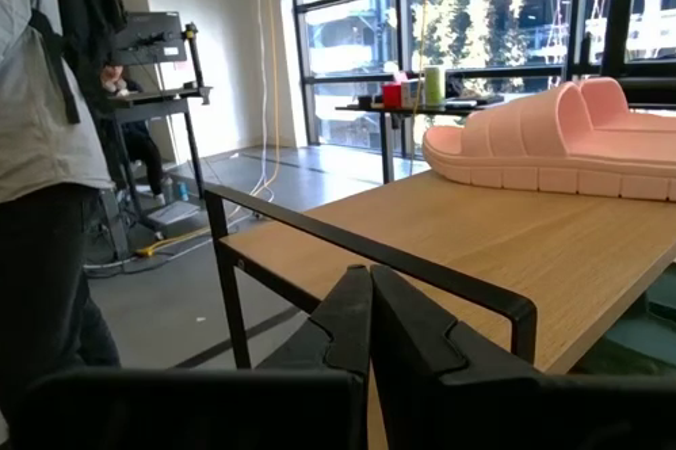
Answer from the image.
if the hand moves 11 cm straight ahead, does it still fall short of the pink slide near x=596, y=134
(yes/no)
Yes.

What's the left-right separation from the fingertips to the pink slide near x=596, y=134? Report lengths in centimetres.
To be in line with the pink slide near x=596, y=134, the fingertips should slide 18.7 cm right.

